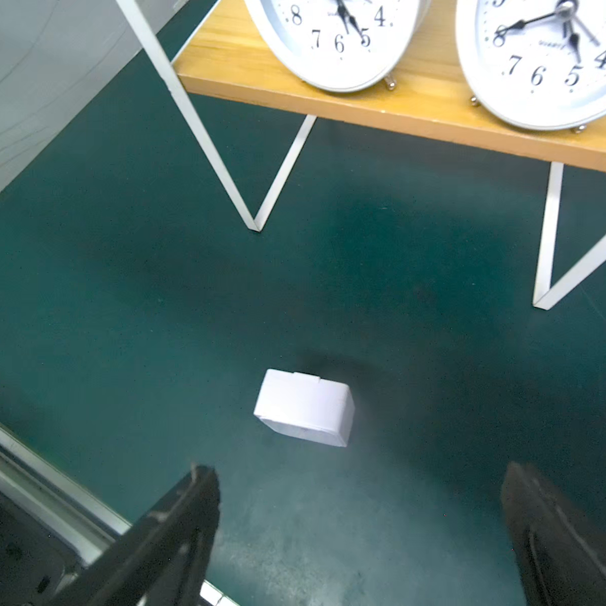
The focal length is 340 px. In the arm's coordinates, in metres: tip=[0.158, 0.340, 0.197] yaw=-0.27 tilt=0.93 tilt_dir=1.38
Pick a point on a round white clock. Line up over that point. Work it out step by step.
Round white clock: at (558, 59)
Going straight down, the gripper lands at: (380, 486)
Error right in the picture: about 0.091 m
Error up in the picture: about 0.167 m
Picture right, in the arm's axes = (cos(yaw), sin(yaw)) = (cos(-0.27), sin(-0.27)) = (0.964, -0.267)
Picture up, in the arm's axes = (-sin(yaw), cos(yaw)) = (0.267, 0.964)
Move = error right * picture right + error up * picture up = 0.091 * (0.964, -0.267) + 0.167 * (0.267, 0.964) = (0.132, 0.137) m
Target = tip + move = (0.158, 0.340) + (0.132, 0.137) = (0.290, 0.477) m
Distance to move = sqrt(0.132^2 + 0.137^2) = 0.190 m
Lined up to begin with (within 0.02 m)? 0.190 >= 0.02, so no
